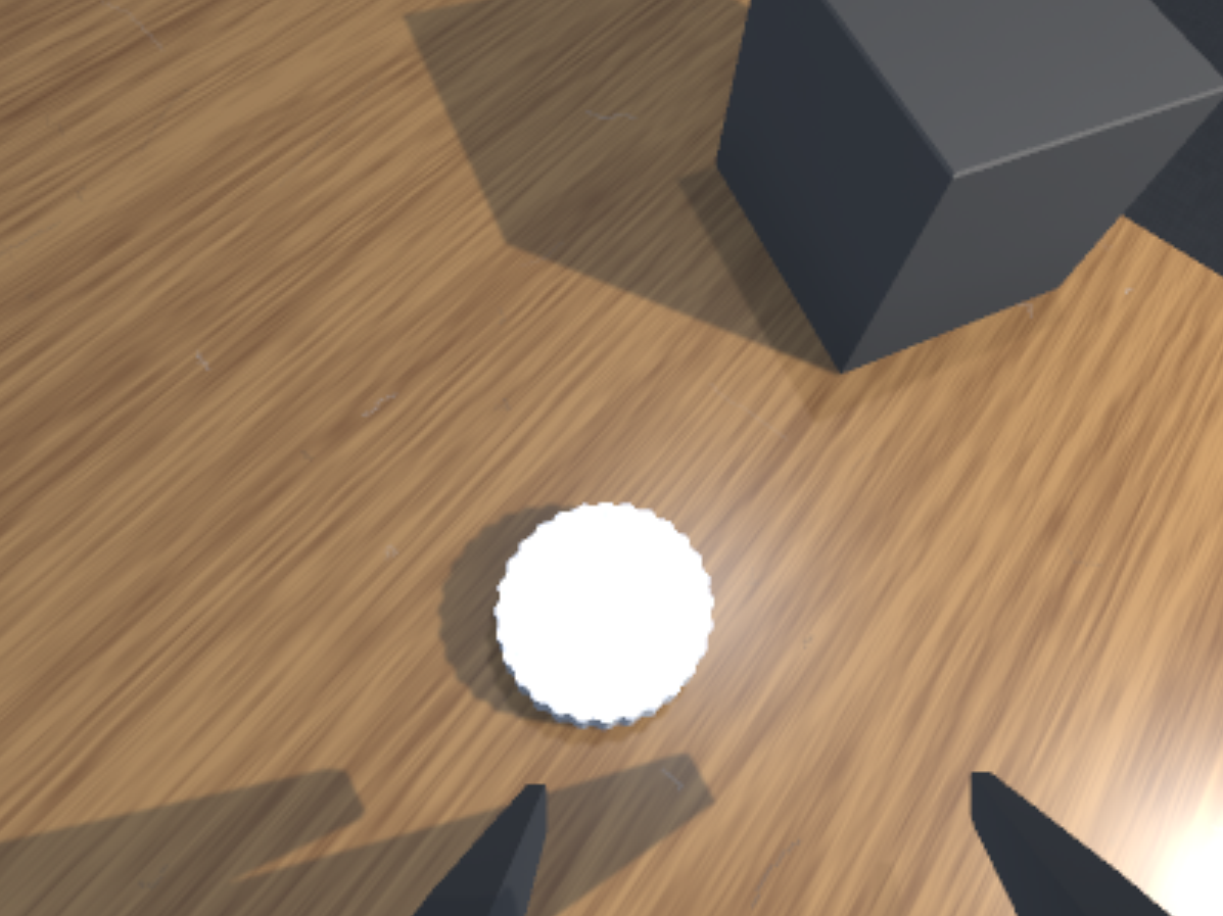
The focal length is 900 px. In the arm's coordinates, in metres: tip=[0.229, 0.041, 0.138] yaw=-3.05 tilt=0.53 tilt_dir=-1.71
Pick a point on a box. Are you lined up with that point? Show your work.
Box: pixel (945, 108)
Going straight down, the gripper lands at: (726, 809)
Error right in the picture ≈ 0.038 m
Error up in the picture ≈ 0.126 m
Picture right, in the arm's axes = (cos(yaw), sin(yaw)) = (cos(-3.05), sin(-3.05)) = (-0.996, -0.091)
Picture up, in the arm's axes = (-sin(yaw), cos(yaw)) = (0.091, -0.996)
Move = error right * picture right + error up * picture up = 0.038 * (-0.996, -0.091) + 0.126 * (0.091, -0.996) = (-0.026, -0.129) m
New position = tip + move = (0.229, 0.041) + (-0.026, -0.129) = (0.203, -0.088) m
Length of the move = sqrt((-0.026)^2 + (-0.129)^2) = 0.132 m
Lined up (within 0.02 m)? 0.132 >= 0.02, so no
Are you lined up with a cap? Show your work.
Cap: pixel (605, 614)
Going straight down, the gripper lands at: (726, 809)
Error right in the picture ≈ -0.028 m
Error up in the picture ≈ 0.039 m
Picture right, in the arm's axes = (cos(yaw), sin(yaw)) = (cos(-3.05), sin(-3.05)) = (-0.996, -0.091)
Picture up, in the arm's axes = (-sin(yaw), cos(yaw)) = (0.091, -0.996)
Move = error right * picture right + error up * picture up = -0.028 * (-0.996, -0.091) + 0.039 * (0.091, -0.996) = (0.031, -0.036) m
New position = tip + move = (0.229, 0.041) + (0.031, -0.036) = (0.260, 0.005) m
Length of the move = sqrt(0.031^2 + (-0.036)^2) = 0.048 m
Lined up (within 0.02 m)? 0.048 >= 0.02, so no
